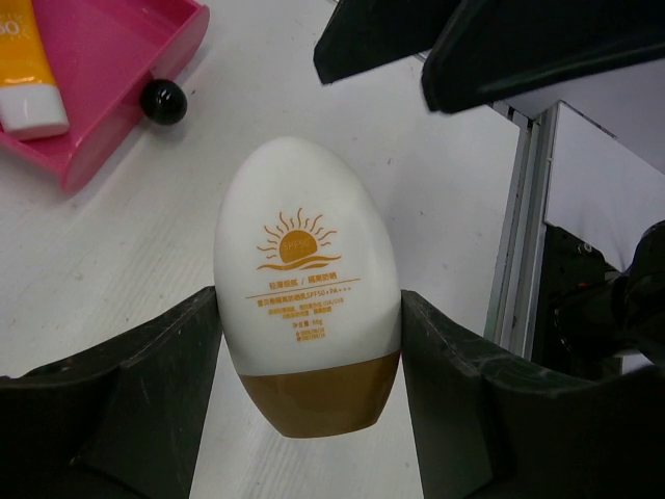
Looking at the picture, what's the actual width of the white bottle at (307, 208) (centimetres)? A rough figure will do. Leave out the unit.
6
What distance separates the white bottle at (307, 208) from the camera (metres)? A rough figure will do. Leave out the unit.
0.12
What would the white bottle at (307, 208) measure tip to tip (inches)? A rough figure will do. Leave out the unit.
4
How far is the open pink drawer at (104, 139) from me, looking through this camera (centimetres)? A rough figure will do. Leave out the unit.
25
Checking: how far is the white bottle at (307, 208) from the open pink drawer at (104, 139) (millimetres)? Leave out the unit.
194
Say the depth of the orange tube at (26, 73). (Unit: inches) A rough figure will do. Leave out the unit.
10
